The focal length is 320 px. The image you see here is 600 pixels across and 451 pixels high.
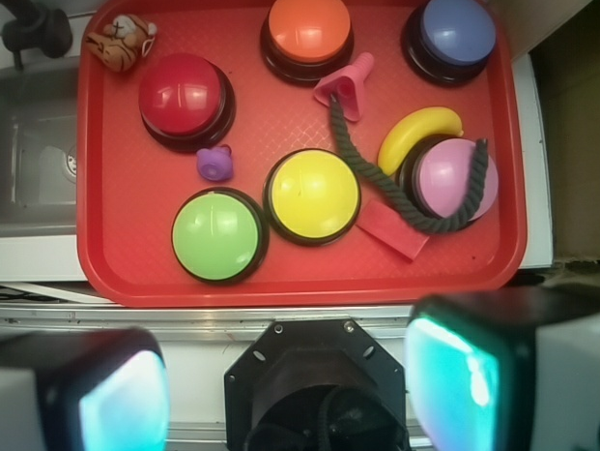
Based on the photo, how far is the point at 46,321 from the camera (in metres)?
0.28

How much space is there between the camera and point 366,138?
29.7cm

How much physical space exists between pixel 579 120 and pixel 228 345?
37.9 centimetres

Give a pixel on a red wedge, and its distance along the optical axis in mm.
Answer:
[394,230], 285 mm

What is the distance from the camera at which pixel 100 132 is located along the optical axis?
0.28 m

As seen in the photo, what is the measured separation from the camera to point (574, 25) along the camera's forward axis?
0.861 feet

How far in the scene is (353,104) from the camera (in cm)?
28.5

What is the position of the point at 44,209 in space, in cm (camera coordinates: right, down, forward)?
(-24.7, -1.6, 28.6)

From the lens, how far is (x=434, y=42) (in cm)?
28.0

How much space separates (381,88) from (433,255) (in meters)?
0.16

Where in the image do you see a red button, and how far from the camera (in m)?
[185,99], 0.253 m

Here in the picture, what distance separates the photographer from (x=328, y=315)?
282 mm

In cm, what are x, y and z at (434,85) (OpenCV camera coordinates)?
(12.9, -13.4, 30.4)

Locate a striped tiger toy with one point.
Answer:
(120, 40)

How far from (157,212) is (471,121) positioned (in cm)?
30.8

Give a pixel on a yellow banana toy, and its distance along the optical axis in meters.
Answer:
(417, 132), 0.275 meters

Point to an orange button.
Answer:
(308,32)

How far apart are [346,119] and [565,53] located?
219mm

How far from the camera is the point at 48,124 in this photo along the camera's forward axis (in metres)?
0.29

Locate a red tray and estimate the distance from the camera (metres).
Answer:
(118, 257), 0.281 metres
